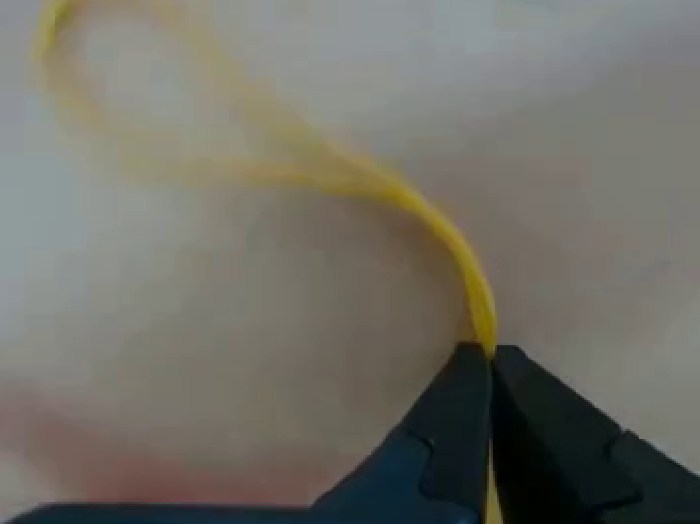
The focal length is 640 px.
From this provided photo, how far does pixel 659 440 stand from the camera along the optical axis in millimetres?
101

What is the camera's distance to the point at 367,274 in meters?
0.10

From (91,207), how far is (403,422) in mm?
62

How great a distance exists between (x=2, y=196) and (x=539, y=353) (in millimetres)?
89

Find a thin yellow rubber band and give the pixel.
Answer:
[265, 152]

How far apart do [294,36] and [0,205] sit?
0.176 feet

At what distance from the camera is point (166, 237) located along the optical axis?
0.342 ft

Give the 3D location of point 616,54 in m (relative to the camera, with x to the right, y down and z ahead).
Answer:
(0.043, -0.034, 0.100)

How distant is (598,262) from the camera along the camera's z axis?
0.10 m

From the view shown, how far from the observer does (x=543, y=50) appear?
10.0 centimetres

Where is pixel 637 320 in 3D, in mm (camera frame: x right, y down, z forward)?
(47, 10, 101)

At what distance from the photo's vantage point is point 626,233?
10.0cm

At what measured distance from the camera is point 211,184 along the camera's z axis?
0.10 metres

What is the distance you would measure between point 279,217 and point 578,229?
4.8cm

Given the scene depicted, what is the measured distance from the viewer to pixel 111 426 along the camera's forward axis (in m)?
0.10
